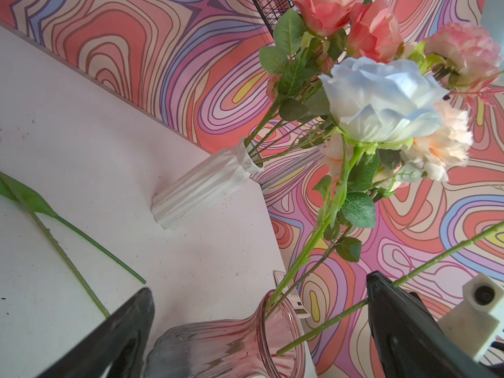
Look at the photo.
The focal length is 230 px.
In a depth map where nearer surfaces are rendered brighter, which of the white vase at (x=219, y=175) or the pink bloom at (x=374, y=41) would appear brighter?

the pink bloom

If the right side of the image is trimmed away right up to the gripper, is the pink bloom removed?

yes

Which of the pink bloom or the white vase sits with a smaller gap to the image's upper border?

the pink bloom

If a depth cutoff kept only the closer of the white vase and the pink bloom, would the white vase be kept?

no

Is the pink bloom in the direction the gripper goes when it moves right in the camera image?

yes

When the gripper slides sideways to push the white vase, which side of the gripper leads, left or right, from the camera's view?

left

